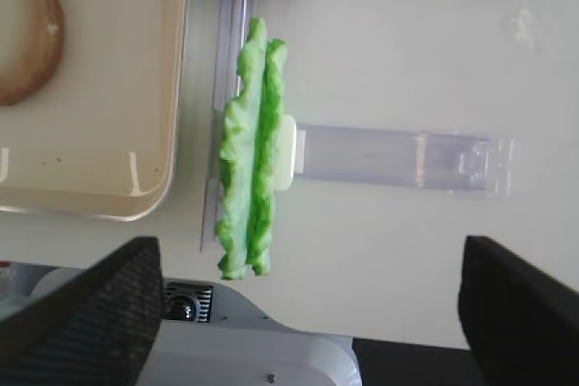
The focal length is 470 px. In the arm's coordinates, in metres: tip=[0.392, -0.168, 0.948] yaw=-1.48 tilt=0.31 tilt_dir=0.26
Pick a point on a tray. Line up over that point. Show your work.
Tray: pixel (87, 146)
Spot straight below the gripper: (324, 190)
Gap right in the picture ≈ -0.146 m
Gap up in the picture ≈ 0.025 m
Picture right, in the arm's axes = (cos(yaw), sin(yaw)) = (cos(-1.48), sin(-1.48)) = (0.091, -0.996)
Picture up, in the arm's axes = (-sin(yaw), cos(yaw)) = (0.996, 0.091)
Move = gap right × picture right + gap up × picture up = -0.146 × (0.091, -0.996) + 0.025 × (0.996, 0.091) = (0.012, 0.148) m
Target = tip + move = (0.392, -0.168) + (0.012, 0.148) = (0.404, -0.020) m
Length of the move = √(0.012² + 0.148²) = 0.148 m
Already lined up (within 0.02 m)? 0.148 ≥ 0.02, so no
